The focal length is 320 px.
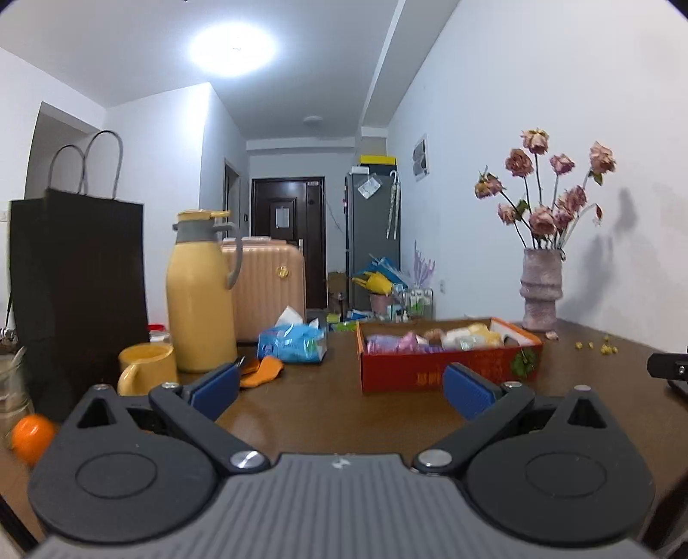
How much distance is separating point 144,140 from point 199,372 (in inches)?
122.53

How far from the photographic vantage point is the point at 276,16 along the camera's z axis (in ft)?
5.533

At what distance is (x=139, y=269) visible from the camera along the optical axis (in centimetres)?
50.0

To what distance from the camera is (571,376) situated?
0.470 metres

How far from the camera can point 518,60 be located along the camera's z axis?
3.177ft

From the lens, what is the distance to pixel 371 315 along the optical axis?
3.135m

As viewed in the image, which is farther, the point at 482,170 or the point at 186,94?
the point at 186,94

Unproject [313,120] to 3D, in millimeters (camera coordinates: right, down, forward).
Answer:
(-388, -2216, 3848)

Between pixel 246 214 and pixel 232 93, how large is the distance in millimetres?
2067

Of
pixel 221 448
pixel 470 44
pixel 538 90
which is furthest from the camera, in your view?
pixel 470 44

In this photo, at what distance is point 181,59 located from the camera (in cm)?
203.2

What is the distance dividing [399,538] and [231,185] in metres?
4.489

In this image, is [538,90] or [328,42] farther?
[328,42]

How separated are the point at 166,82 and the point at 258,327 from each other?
122.21 inches

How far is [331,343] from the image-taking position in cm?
76.7

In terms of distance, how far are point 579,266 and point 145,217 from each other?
10.743 ft

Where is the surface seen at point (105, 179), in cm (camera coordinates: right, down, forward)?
(-247.5, -112.9, 253.9)

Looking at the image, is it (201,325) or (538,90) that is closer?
(201,325)

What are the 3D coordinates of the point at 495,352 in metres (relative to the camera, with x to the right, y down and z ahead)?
(0.249, 0.106, 0.474)

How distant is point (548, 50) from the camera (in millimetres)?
758

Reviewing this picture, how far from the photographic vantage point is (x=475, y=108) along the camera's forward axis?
146.0 centimetres

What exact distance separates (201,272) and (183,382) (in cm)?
20.5

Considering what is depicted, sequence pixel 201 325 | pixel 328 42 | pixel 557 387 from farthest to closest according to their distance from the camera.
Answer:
pixel 328 42, pixel 201 325, pixel 557 387
